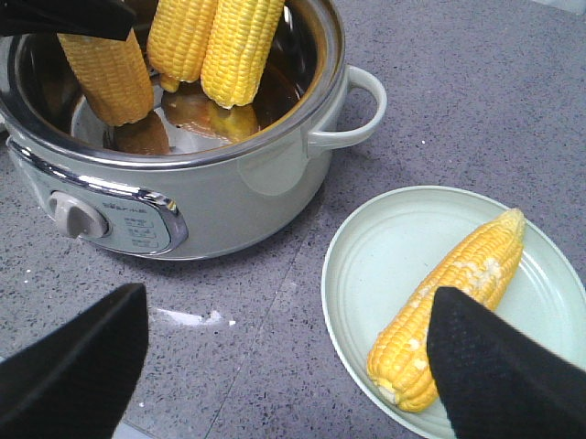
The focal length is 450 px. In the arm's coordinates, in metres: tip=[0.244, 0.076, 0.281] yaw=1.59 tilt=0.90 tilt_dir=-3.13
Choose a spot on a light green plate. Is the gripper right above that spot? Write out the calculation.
Light green plate: pixel (396, 237)
Spot straight below the gripper: (280, 411)
Gap right in the picture ≈ 0.093 m
Gap up in the picture ≈ 0.134 m
Picture right, in the arm's axes = (cos(yaw), sin(yaw)) = (cos(1.59), sin(1.59)) = (-0.019, 1.000)
Picture up, in the arm's axes = (-sin(yaw), cos(yaw)) = (-1.000, -0.019)
Move = gap right · picture right + gap up · picture up = 0.093 · (-0.019, 1.000) + 0.134 · (-1.000, -0.019) = (-0.136, 0.090) m
New position = tip + move = (0.244, 0.076) + (-0.136, 0.090) = (0.108, 0.166) m
Length of the move = √((-0.136)² + 0.090²) = 0.163 m
Lined up (within 0.02 m)? 0.163 ≥ 0.02, so no
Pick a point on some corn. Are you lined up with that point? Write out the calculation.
Corn: pixel (108, 68)
Spot straight below the gripper: (280, 411)
Gap right in the picture ≈ -0.128 m
Gap up in the picture ≈ 0.208 m
Picture right, in the arm's axes = (cos(yaw), sin(yaw)) = (cos(1.59), sin(1.59)) = (-0.019, 1.000)
Picture up, in the arm's axes = (-sin(yaw), cos(yaw)) = (-1.000, -0.019)
Move = gap right · picture right + gap up · picture up = -0.128 · (-0.019, 1.000) + 0.208 · (-1.000, -0.019) = (-0.206, -0.132) m
New position = tip + move = (0.244, 0.076) + (-0.206, -0.132) = (0.038, -0.056) m
Length of the move = √((-0.206)² + (-0.132)²) = 0.245 m
Lined up (within 0.02 m)? 0.245 ≥ 0.02, so no
